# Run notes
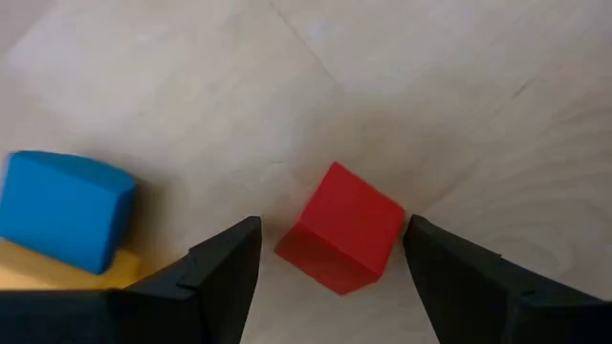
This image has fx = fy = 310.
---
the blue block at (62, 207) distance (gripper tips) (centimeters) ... 8.9
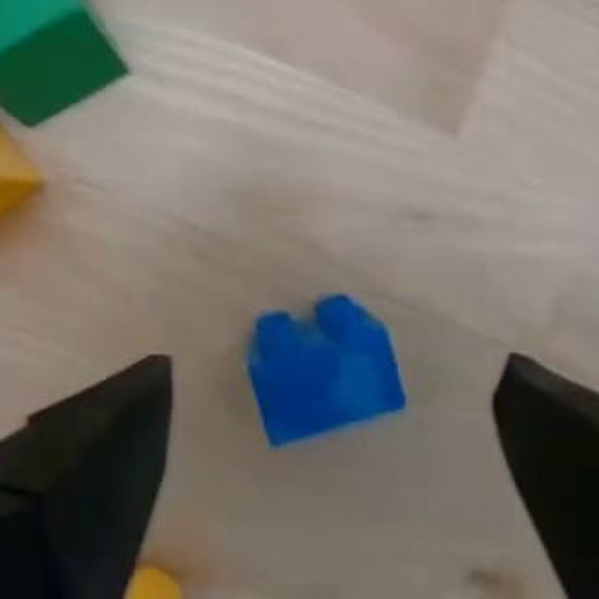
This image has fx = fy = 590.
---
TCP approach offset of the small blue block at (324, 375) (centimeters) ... 1.5
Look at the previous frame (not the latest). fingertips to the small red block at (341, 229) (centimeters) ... 1.4
